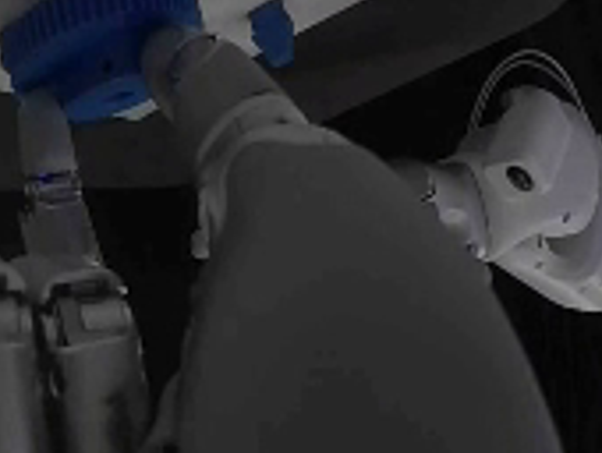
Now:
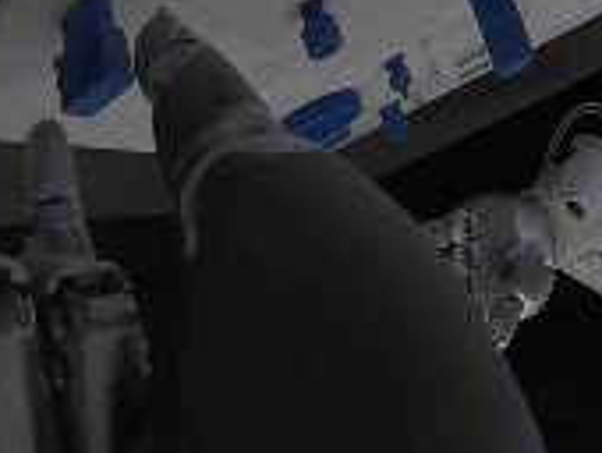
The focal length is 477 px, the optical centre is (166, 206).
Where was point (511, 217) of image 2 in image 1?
[430, 192]
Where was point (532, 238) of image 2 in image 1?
[459, 222]
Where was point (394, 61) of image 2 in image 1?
out of view
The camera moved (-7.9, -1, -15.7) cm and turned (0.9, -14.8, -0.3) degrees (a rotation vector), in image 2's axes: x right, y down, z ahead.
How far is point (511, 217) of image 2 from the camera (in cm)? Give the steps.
Match in image 1: (430, 192)
Lens distortion: too large to triangulate
Depth by eye: about 40.3 cm
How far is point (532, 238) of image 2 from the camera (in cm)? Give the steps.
Match in image 1: (459, 222)
Lens distortion: too large to triangulate
Depth by eye: about 39.5 cm
